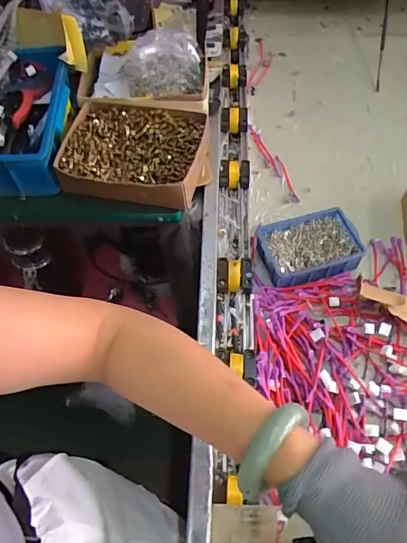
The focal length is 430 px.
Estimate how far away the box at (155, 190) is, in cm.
70.6
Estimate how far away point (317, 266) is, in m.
0.67
